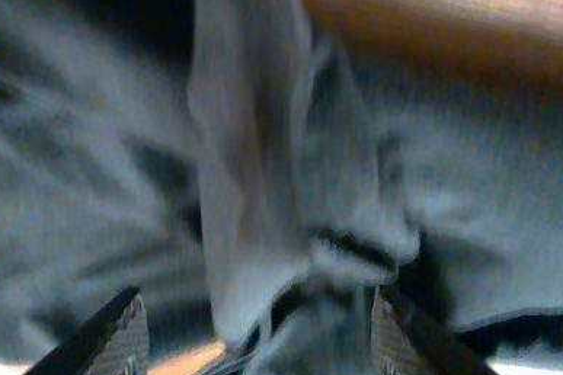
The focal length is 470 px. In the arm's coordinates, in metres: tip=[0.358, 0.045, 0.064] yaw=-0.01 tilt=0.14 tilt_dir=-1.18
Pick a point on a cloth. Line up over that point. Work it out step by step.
Cloth: at (176, 154)
Spot straight below the gripper: (250, 135)
Error right in the image: about -0.025 m
Error up in the image: about -0.011 m
Image right, in the arm's axes = (cos(yaw), sin(yaw)) = (cos(-0.01), sin(-0.01)) = (1.000, -0.010)
Image up, in the arm's axes = (-sin(yaw), cos(yaw)) = (0.010, 1.000)
Move = error right * image right + error up * image up = -0.025 * (1.000, -0.010) + (-0.011) * (0.010, 1.000) = (-0.025, -0.011) m
Goal = tip + move = (0.358, 0.045) + (-0.025, -0.011) = (0.333, 0.034) m
Length of the move = sqrt((-0.025)^2 + (-0.011)^2) = 0.027 m
Already lined up (within 0.02 m)? 0.027 >= 0.02, so no
